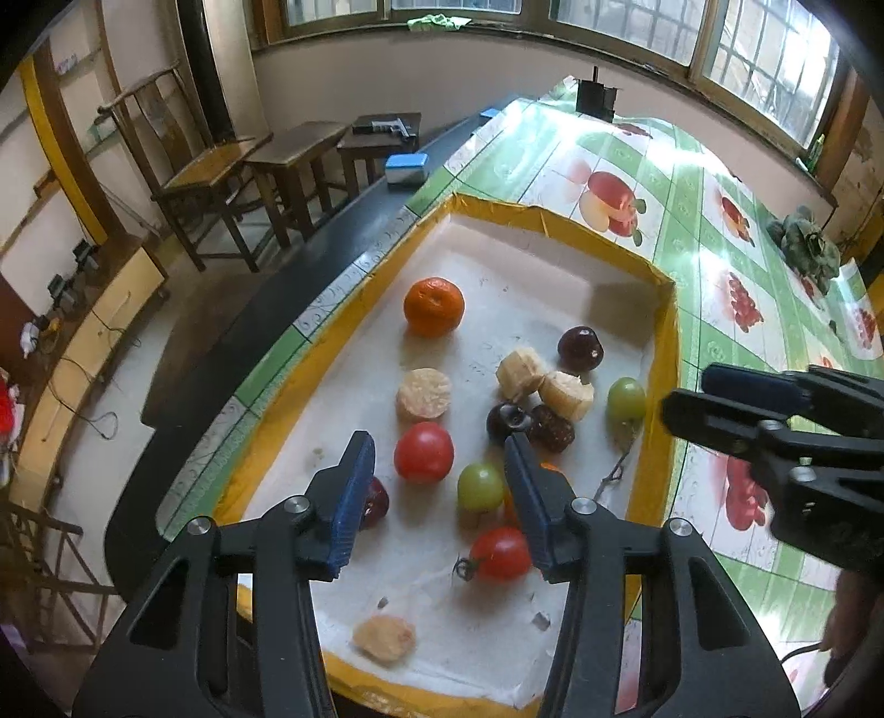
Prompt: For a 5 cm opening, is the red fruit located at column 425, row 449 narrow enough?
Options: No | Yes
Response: Yes

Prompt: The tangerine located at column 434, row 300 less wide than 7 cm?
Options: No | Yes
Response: Yes

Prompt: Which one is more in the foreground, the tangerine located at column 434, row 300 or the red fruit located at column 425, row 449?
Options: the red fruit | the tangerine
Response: the red fruit

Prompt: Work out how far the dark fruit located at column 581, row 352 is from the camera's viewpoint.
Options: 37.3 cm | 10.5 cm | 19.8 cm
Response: 19.8 cm

